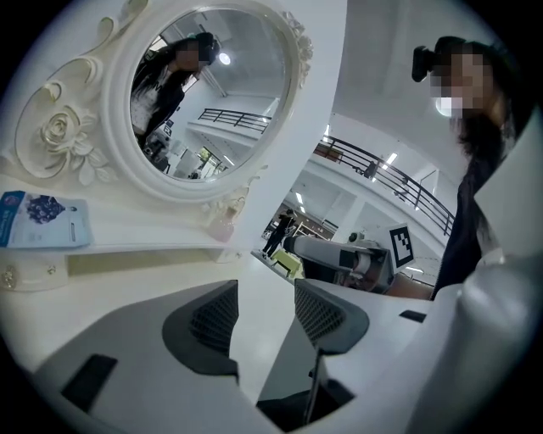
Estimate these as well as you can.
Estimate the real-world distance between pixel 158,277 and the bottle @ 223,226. roughly 0.22 metres
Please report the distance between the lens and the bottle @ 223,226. roughly 0.38 metres
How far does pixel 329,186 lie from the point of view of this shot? roughly 3.17 metres
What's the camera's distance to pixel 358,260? roughly 0.14 metres
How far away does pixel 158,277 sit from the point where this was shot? roughly 0.21 metres
